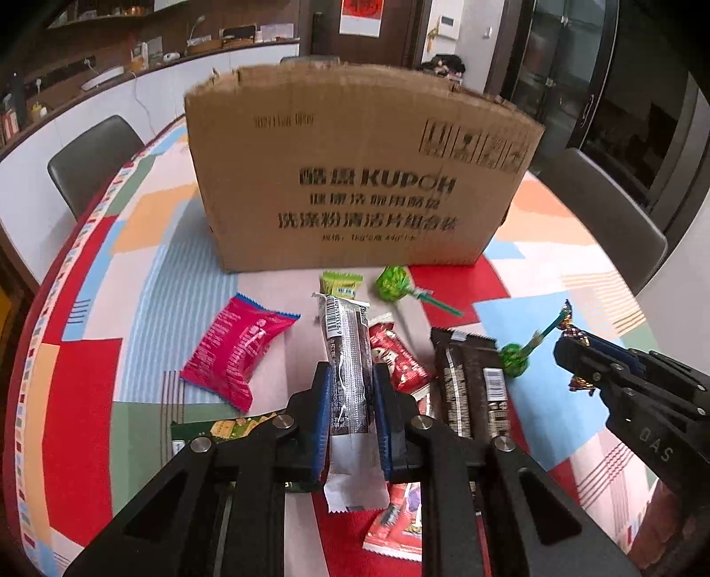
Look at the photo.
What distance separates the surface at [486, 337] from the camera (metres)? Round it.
0.18m

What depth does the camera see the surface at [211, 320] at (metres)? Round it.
0.19m

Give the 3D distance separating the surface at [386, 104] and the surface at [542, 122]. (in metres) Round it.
1.74m

